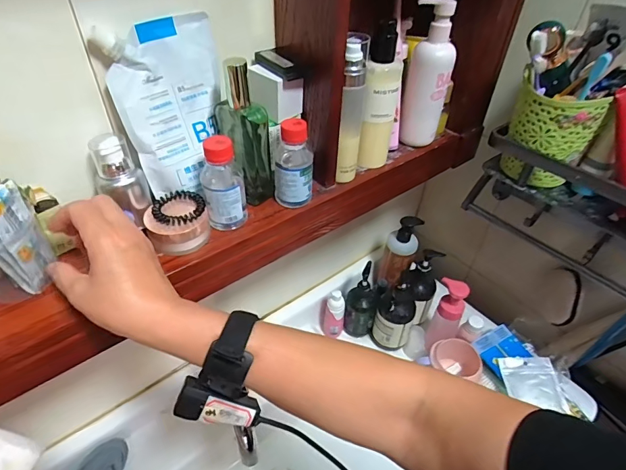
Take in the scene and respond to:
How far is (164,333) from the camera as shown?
12.32 inches

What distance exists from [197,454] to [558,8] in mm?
924

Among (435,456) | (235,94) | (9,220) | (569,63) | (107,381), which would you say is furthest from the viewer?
(107,381)

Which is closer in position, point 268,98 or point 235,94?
point 235,94

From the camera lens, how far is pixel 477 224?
2.864 feet

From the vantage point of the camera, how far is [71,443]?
60.4 centimetres

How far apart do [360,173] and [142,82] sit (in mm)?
283

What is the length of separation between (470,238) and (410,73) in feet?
1.600

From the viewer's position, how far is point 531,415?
0.254 m

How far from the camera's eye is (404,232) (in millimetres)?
784

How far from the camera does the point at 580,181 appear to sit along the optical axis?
0.527m

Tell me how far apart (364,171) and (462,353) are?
43.5 centimetres

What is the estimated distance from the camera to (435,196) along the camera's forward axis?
0.923 meters

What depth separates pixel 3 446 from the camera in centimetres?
25.7

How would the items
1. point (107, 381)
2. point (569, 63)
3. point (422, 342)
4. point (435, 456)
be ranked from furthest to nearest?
point (422, 342) → point (107, 381) → point (569, 63) → point (435, 456)

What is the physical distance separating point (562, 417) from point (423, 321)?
608 mm

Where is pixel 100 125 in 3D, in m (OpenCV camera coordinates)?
(-0.214, -0.111, 0.393)

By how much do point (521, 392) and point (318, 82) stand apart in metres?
0.627

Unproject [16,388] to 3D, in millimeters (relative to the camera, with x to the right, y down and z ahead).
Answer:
(-274, 142, 360)

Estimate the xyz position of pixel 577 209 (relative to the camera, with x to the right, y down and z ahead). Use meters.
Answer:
(0.367, -0.035, 0.555)

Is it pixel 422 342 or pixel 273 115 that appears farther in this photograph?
pixel 422 342

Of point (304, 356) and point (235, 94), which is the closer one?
point (304, 356)

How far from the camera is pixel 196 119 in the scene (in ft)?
1.378
